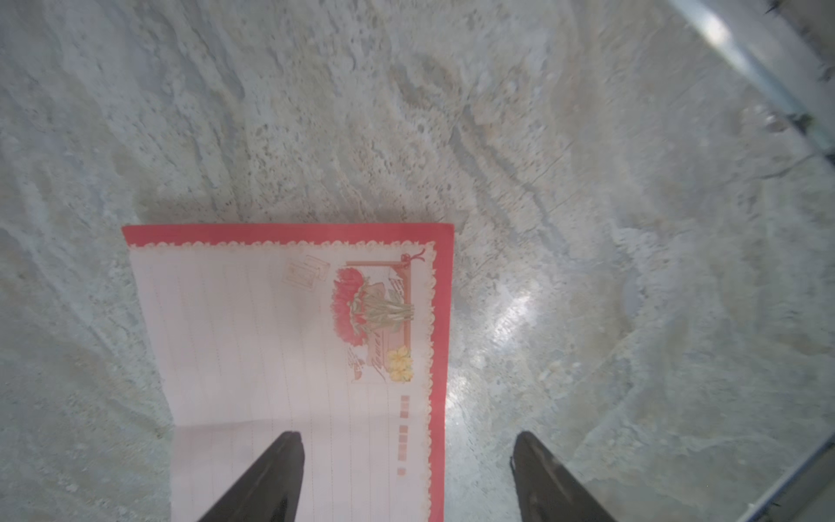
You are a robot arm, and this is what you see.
**so is the red-bordered letter paper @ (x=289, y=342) left of the tool tip or what
Write 1 for yes and 0 for no.**
1

**gripper pushed 9 cm where it points... still short of the red-bordered letter paper? Write 1 for yes and 0 for no.**
0

